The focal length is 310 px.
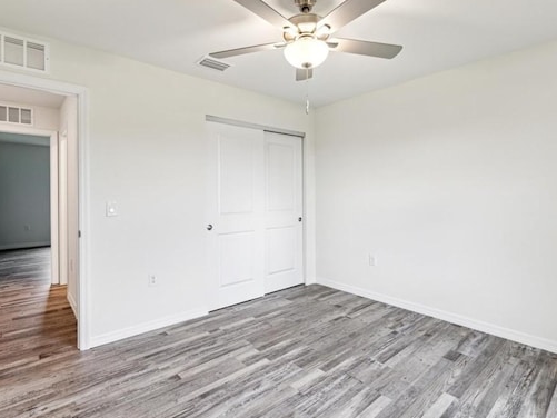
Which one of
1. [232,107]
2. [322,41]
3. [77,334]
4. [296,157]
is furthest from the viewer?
[296,157]

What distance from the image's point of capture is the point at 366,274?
374 centimetres

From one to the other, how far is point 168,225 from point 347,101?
8.32 feet

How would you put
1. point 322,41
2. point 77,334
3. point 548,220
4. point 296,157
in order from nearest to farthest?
1. point 322,41
2. point 548,220
3. point 77,334
4. point 296,157

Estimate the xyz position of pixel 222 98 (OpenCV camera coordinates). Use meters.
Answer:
(-0.59, -1.20, 3.41)

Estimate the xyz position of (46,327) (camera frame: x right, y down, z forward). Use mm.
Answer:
(-2181, 1114, 3158)

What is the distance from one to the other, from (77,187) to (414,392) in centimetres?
295

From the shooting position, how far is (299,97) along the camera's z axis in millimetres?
3775

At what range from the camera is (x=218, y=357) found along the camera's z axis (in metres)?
2.49

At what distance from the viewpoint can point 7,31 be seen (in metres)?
2.34

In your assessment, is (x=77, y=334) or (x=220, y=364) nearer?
(x=220, y=364)

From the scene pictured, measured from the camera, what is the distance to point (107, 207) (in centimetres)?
276

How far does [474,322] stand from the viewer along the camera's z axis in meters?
2.81

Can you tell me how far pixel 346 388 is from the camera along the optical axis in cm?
205

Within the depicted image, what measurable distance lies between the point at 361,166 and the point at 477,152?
4.18ft

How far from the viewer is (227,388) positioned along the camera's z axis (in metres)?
2.10

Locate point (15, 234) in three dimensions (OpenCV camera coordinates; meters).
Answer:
(-5.87, 0.55, 7.48)

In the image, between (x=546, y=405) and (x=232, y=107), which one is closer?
(x=546, y=405)

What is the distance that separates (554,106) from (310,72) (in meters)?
1.92

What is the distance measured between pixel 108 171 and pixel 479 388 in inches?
126

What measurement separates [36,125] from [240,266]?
322 centimetres

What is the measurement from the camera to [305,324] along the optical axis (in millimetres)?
3052

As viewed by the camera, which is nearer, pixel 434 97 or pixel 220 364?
pixel 220 364
